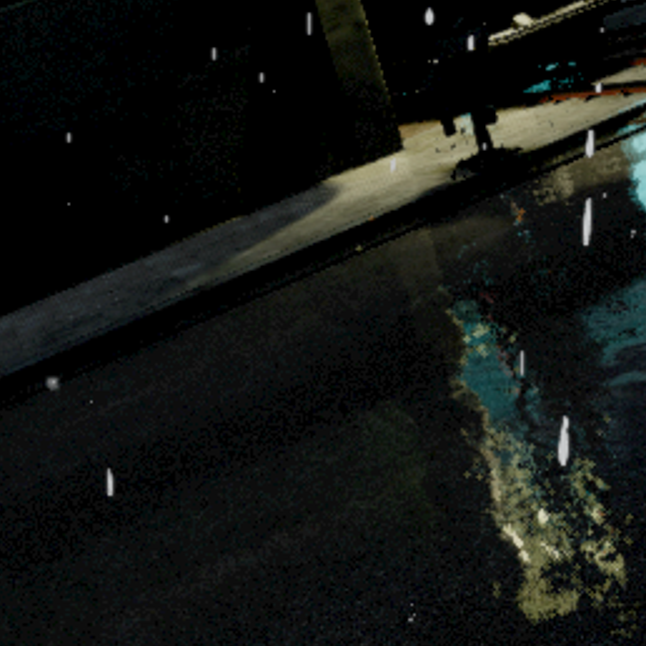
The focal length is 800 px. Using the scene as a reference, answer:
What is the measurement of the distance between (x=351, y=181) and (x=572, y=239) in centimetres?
639

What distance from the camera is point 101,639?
4818 millimetres

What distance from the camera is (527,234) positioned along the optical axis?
9899 millimetres

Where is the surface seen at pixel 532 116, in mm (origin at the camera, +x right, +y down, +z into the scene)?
(3596, -3812, 15464)

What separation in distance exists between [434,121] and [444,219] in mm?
8096

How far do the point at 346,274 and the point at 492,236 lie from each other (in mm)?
1772

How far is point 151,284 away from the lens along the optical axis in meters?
12.2

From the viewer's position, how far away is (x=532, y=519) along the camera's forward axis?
16.2 ft

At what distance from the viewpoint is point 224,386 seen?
8098mm

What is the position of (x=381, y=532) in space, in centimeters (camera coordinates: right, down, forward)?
(29, 125, 517)

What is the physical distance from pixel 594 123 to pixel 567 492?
30.4 feet

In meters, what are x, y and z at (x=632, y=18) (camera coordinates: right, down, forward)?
(10.25, -10.65, 29.95)

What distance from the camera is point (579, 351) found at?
265 inches

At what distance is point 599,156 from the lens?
12281 mm

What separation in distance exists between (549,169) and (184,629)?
373 inches

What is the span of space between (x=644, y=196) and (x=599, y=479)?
18.6 ft

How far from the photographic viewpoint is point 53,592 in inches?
213

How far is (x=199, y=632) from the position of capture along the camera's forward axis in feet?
15.4
